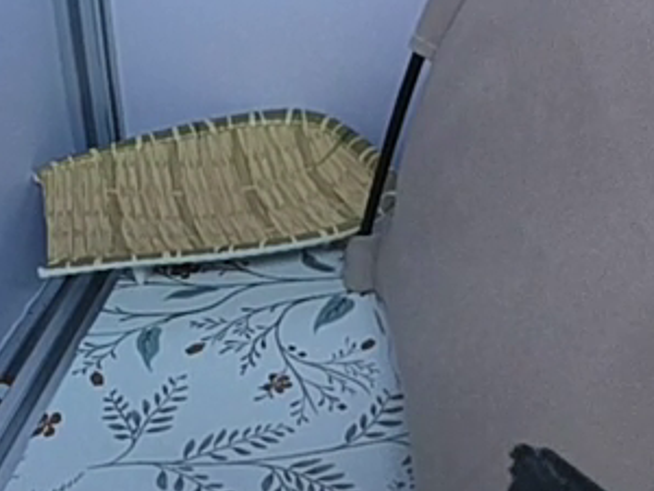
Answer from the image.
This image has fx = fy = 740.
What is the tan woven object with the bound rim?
It looks like a woven basket tray or winnowing scoop.
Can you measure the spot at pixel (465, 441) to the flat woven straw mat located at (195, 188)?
27.9 centimetres
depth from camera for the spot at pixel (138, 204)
44.9 centimetres
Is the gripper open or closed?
It can't be told, because the gripper's jaws aren't clearly visible.
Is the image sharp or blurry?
Slightly blurry
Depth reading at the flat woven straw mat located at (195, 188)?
47.3 centimetres
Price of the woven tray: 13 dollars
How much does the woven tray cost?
13 dollars
